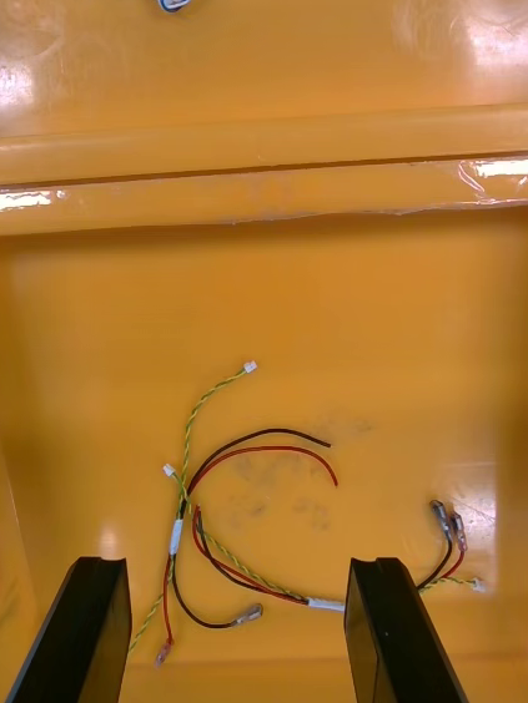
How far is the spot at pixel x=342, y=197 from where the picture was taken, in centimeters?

Somewhere near 16.6 cm.

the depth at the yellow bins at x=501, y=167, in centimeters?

Depth: 16.5 cm.

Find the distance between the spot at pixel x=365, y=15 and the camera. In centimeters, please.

Its depth is about 20.5 cm.

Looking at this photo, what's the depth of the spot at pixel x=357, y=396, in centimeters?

Approximately 25.8 cm.

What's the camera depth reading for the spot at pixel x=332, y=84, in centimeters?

I'd say 21.3 cm.

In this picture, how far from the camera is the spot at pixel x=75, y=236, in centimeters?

About 23.0 cm from the camera.

